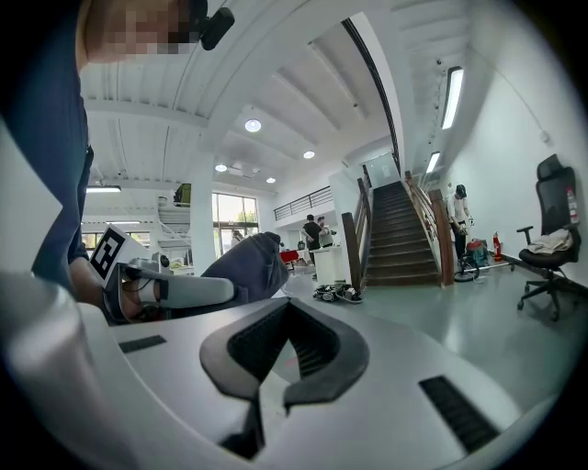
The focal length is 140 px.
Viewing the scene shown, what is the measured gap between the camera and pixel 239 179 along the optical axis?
23.667 feet

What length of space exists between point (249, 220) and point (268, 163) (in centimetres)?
354.1

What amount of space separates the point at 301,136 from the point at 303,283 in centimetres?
617.6

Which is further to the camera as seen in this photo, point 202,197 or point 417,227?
point 417,227

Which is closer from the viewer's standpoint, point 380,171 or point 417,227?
point 417,227

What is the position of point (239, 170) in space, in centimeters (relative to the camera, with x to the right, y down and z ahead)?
(-269.3, -306.6, 641.7)

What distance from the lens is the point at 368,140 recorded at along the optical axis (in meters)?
5.141

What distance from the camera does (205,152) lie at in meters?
1.611

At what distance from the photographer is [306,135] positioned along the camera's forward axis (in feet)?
18.987

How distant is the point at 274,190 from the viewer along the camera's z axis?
894.3 cm

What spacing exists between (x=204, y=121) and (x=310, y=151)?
5418 mm

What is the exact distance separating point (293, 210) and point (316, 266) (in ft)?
20.586

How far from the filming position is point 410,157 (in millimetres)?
2283

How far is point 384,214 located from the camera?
3406mm

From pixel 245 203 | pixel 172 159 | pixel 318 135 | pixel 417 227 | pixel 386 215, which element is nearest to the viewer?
pixel 172 159

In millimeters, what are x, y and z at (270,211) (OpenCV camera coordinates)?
(-1510, -1324, 9237)

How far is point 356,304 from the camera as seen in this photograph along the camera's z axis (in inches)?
62.00

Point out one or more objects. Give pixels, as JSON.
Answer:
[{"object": "cloth", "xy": [243, 266]}]
